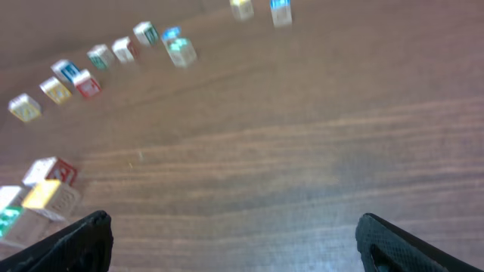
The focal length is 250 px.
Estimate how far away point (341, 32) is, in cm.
33.3
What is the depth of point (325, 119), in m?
0.241
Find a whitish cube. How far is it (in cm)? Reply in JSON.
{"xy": [24, 106], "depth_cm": 41.5}
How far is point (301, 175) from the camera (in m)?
0.207
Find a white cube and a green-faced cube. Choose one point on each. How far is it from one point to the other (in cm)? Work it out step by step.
White cube: pixel (283, 13), depth ~ 37.8 cm
Green-faced cube: pixel (145, 31), depth ~ 48.4 cm
Offset in the image plane ~ 25.5 cm
Depth offset = 48.4 - 37.8 = 10.6 cm
Distance = sqrt(offset in the image plane**2 + depth offset**2) = sqrt(25.5**2 + 10.6**2) = 27.6 cm
